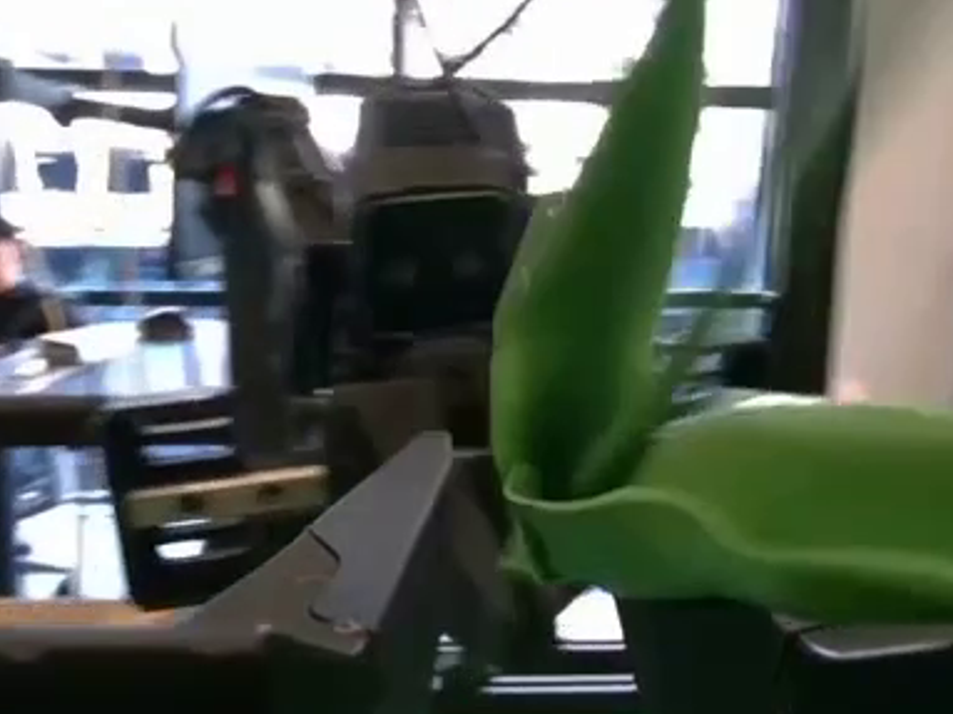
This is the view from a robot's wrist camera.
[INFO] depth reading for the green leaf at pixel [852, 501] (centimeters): 7.1
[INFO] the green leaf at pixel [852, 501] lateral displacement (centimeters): right 2.5
